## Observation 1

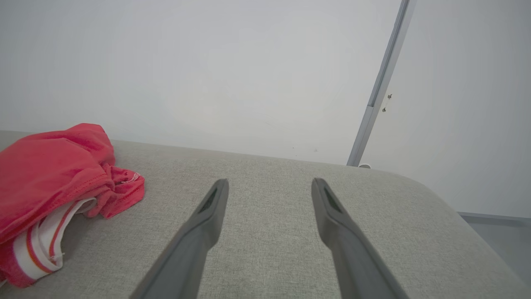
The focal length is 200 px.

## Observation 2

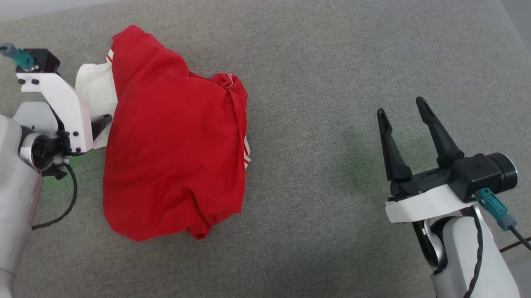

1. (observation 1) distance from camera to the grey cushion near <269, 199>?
0.284 metres.
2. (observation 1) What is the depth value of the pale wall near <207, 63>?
0.479 metres.
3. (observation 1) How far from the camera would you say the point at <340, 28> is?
0.442 metres.
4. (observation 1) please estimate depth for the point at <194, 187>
0.286 metres.
